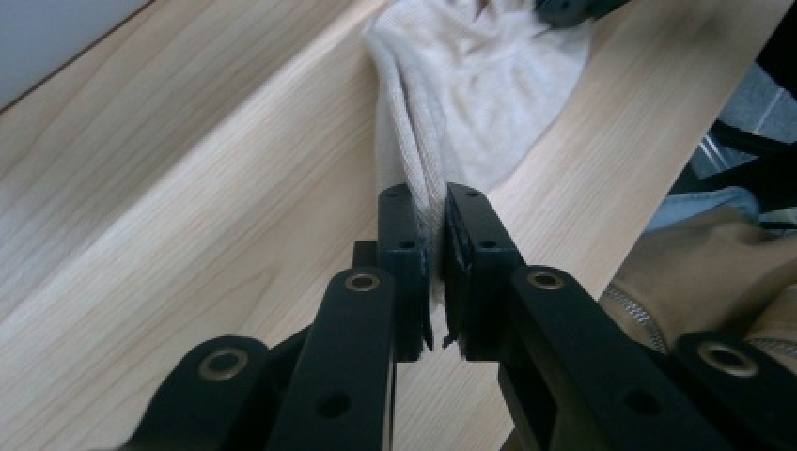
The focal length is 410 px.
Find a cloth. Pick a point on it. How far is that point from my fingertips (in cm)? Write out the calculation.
Where the fingertips would meet: pixel (416, 208), depth ≈ 10.8 cm
Cloth: pixel (480, 68), depth ≈ 18.1 cm
Forward = object depth - fingertip depth = 18.1 - 10.8 = 7.3 cm
Right of the fingertips ≈ 3.1 cm
Down from the fingertips ≈ -6.5 cm
Total distance = √(forward² + right² + down²) = √(7.3² + 3.1² + (-6.5)²) = 10.3 cm
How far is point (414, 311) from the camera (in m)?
0.084
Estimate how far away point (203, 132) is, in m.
0.145
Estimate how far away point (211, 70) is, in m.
0.147
